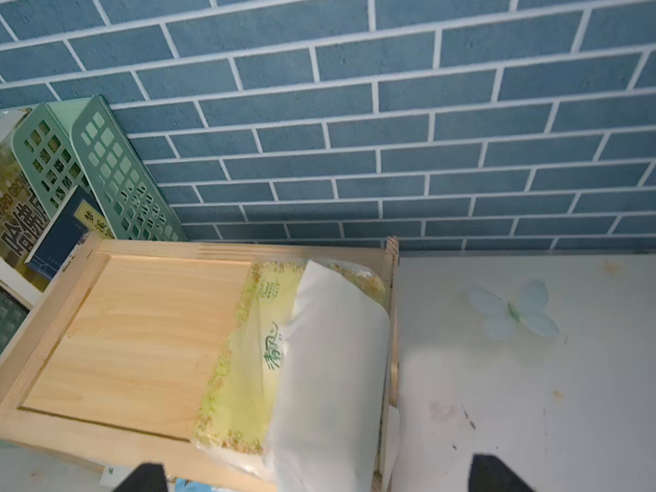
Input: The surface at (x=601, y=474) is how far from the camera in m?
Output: 0.380 meters.
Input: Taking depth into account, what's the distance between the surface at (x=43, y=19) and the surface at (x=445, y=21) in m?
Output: 0.433 meters.
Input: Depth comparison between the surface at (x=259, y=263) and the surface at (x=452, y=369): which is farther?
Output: The surface at (x=452, y=369).
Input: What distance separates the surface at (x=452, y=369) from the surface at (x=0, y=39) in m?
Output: 0.662 meters.
